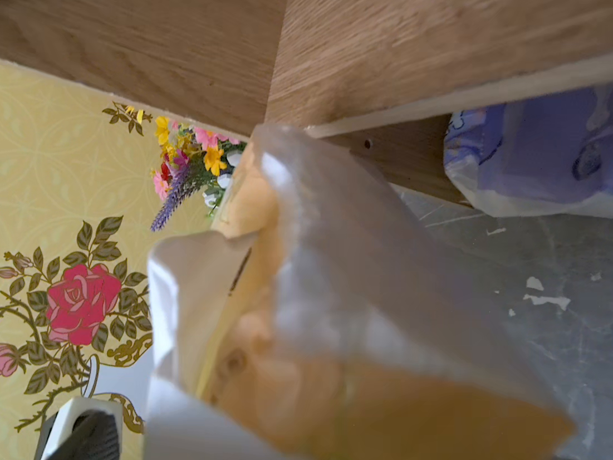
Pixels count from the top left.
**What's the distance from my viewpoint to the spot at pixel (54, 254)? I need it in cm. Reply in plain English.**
The spot at pixel (54, 254) is at a depth of 58 centimeters.

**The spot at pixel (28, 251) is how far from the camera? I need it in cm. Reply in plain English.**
In this image, the depth of the spot at pixel (28, 251) is roughly 56 centimeters.

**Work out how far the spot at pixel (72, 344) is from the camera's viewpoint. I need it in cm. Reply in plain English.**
Along the camera's viewing axis, the spot at pixel (72, 344) is 57 centimeters out.

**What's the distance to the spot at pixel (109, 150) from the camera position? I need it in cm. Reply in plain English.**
Looking through the camera, the spot at pixel (109, 150) is about 66 centimeters away.

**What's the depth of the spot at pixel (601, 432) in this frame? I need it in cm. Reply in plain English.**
Looking through the camera, the spot at pixel (601, 432) is about 21 centimeters away.

